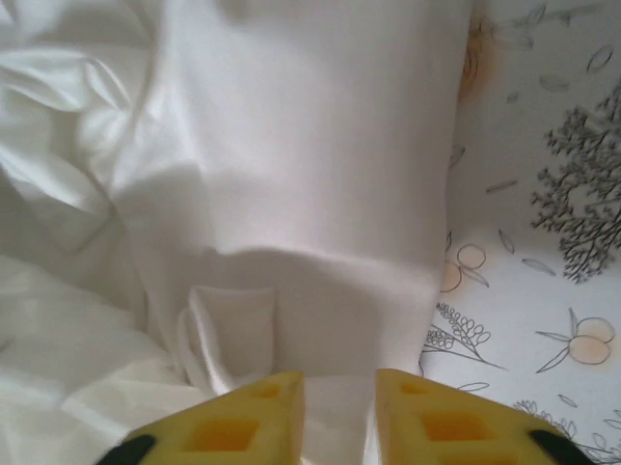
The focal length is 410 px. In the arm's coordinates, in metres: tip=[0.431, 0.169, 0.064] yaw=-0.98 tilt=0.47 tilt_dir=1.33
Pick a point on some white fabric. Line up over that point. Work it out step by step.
White fabric: pixel (224, 154)
Where the gripper would land: (378, 334)
Gap right in the image: about -0.049 m
Gap up in the image: about 0.058 m
Image right, in the arm's axes = (cos(yaw), sin(yaw)) = (cos(-0.98), sin(-0.98)) = (0.557, -0.830)
Image up, in the arm's axes = (-sin(yaw), cos(yaw)) = (0.830, 0.557)
Move = gap right * image right + gap up * image up = -0.049 * (0.557, -0.830) + 0.058 * (0.830, 0.557) = (0.021, 0.073) m
Goal = tip + move = (0.431, 0.169) + (0.021, 0.073) = (0.452, 0.242) m
Distance to move = sqrt(0.021^2 + 0.073^2) = 0.076 m
Lined up before the move (within 0.02 m)? 0.076 >= 0.02, so no
